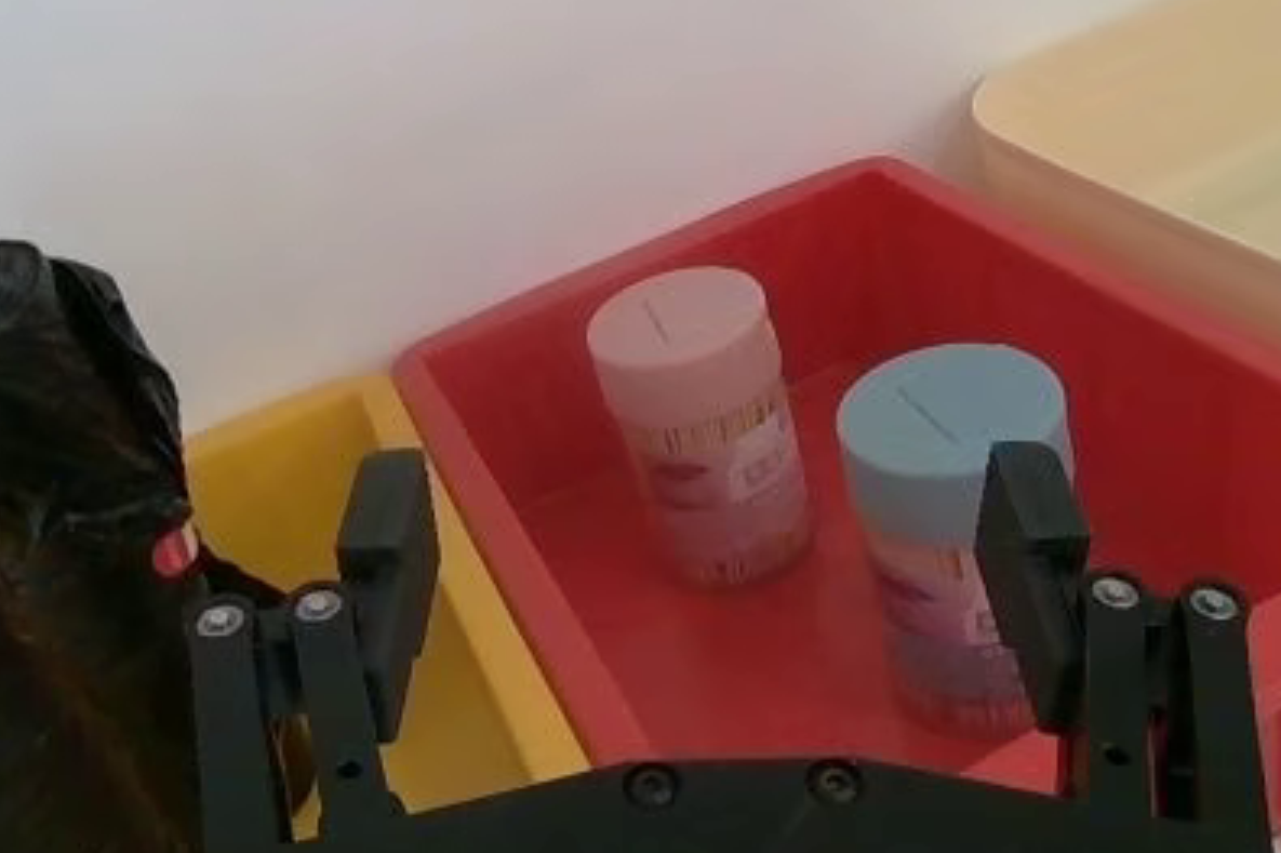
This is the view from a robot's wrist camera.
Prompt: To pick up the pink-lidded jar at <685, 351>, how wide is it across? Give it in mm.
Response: 46 millimetres

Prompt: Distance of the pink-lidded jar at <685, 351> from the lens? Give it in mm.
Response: 341 millimetres

